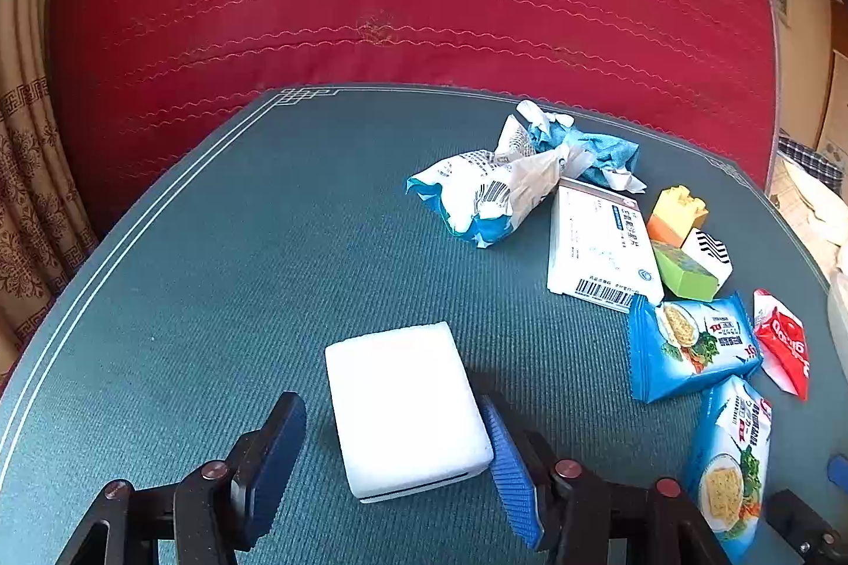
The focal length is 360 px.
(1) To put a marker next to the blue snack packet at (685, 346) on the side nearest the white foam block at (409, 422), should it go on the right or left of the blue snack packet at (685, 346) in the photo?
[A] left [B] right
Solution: [A] left
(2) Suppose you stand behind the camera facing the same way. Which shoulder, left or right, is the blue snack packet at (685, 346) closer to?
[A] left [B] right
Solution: [B] right
